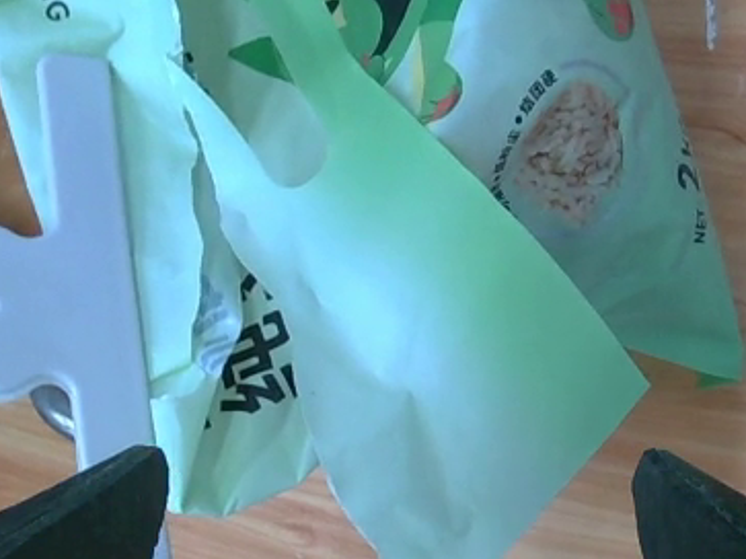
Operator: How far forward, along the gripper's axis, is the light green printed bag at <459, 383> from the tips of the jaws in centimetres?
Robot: 4.1 cm
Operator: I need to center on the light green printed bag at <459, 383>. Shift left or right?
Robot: right
